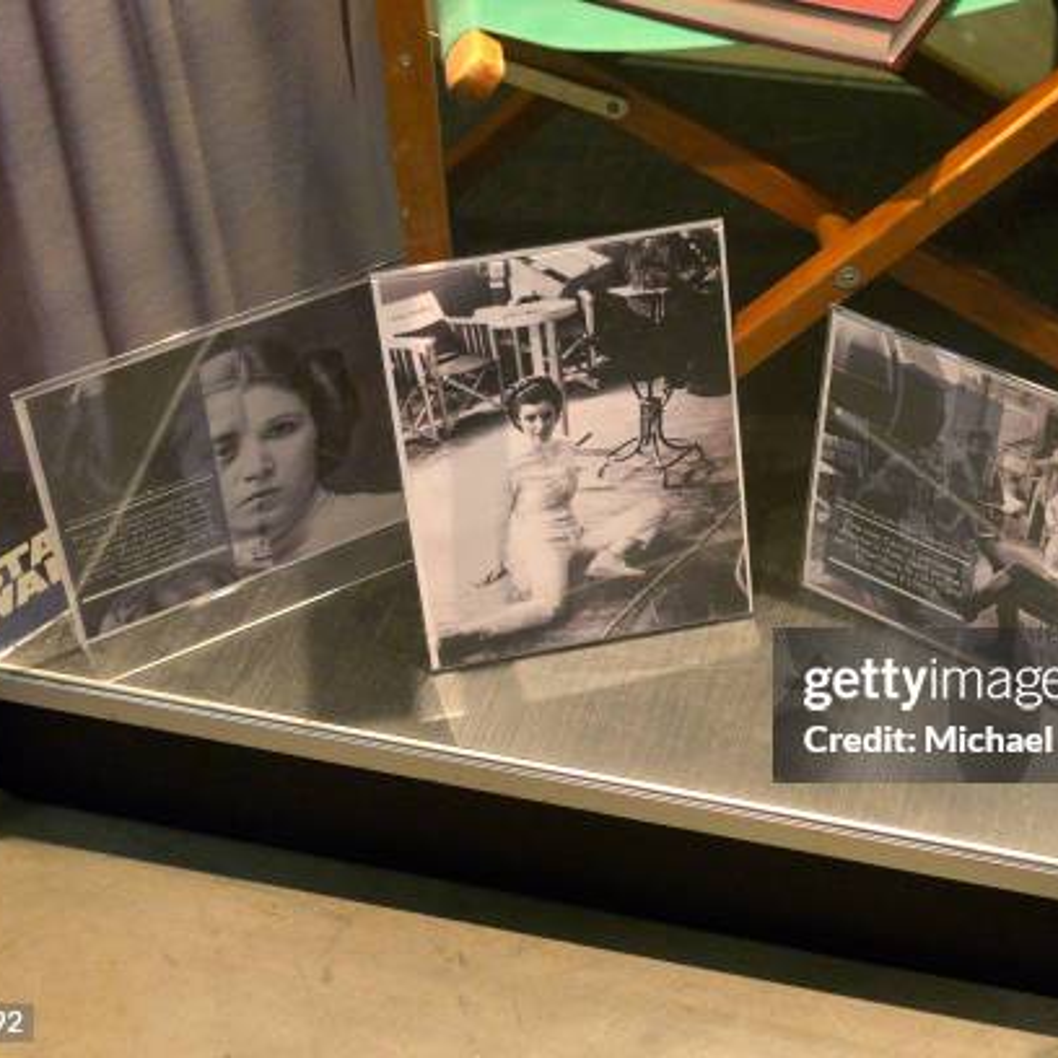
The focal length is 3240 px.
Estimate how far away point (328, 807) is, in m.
2.069
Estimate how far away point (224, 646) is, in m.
2.075
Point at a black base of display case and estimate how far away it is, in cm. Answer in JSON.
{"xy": [587, 854], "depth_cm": 202.4}
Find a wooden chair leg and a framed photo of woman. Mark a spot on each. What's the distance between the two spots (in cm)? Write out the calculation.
Wooden chair leg: pixel (908, 270), depth ~ 204.4 cm
Framed photo of woman: pixel (566, 444), depth ~ 196.9 cm
Difference in the image plane ~ 24.2 cm
Depth difference = 204.4 - 196.9 = 7.5 cm
Straight-line distance = sqrt(difference in the image plane**2 + depth difference**2) = sqrt(24.2**2 + 7.5**2) = 25.3 cm
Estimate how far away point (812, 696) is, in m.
2.012
